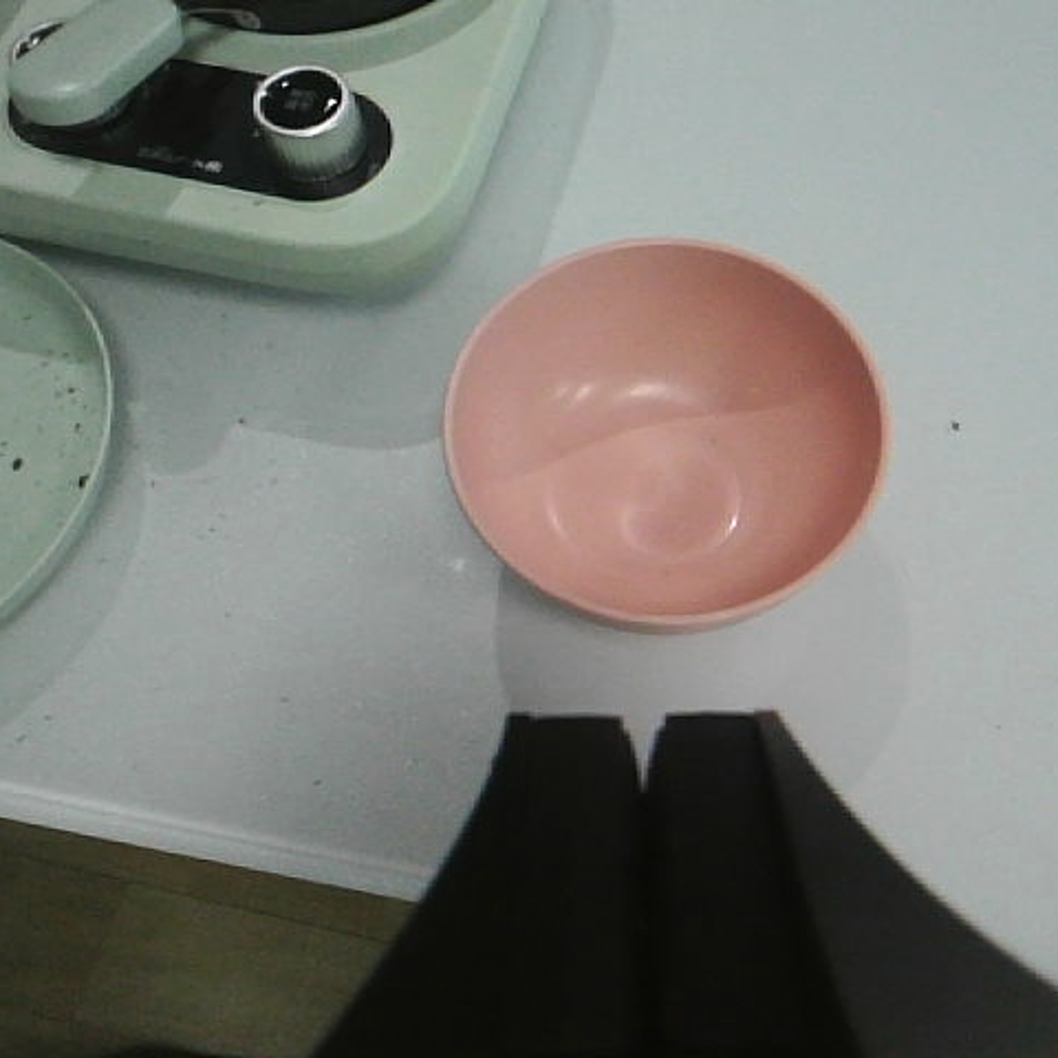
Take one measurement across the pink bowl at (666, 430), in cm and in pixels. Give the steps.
Real size ≈ 12.8 cm
Edges: (522, 574), (808, 289)
Size in the image = √((808 − 522)² + (574 − 289)²) = 404 px
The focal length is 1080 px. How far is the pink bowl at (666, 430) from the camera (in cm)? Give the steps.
Depth = focal length × real size / size in the image = 1080 × 12.8 / 404 = 34.2 cm
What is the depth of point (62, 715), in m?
0.33
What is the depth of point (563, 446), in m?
0.35
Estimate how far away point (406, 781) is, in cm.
32.5
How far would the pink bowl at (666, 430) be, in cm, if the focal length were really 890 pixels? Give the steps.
Depth = focal length × real size / size in the image = 890 × 12.8 / 404 = 28.2 cm
